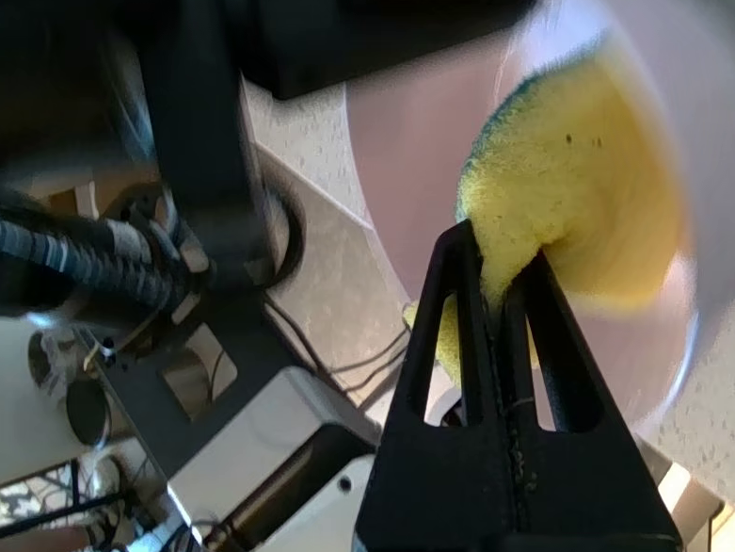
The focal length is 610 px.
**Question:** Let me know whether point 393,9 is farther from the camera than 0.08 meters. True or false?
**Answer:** true

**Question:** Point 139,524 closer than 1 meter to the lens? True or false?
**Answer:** false

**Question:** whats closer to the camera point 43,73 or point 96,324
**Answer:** point 43,73

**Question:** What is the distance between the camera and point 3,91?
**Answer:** approximately 0.136 meters

